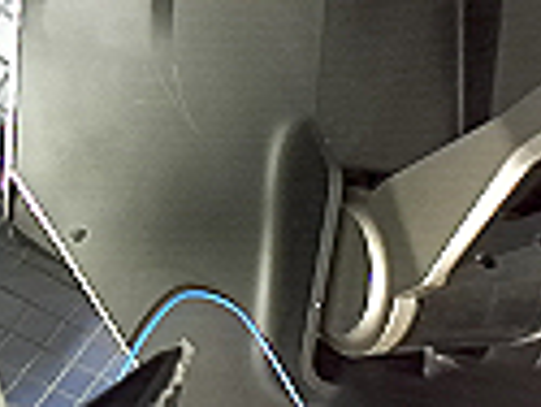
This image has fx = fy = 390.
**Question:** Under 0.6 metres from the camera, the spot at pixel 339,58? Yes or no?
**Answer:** Yes.

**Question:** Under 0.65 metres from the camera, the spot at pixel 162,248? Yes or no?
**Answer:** Yes.

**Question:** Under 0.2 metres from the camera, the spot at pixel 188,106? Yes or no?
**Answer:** No.

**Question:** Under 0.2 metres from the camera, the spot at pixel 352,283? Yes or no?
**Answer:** No.

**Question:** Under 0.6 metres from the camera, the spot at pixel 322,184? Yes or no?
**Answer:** Yes.

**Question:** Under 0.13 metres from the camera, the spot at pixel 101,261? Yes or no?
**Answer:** No.

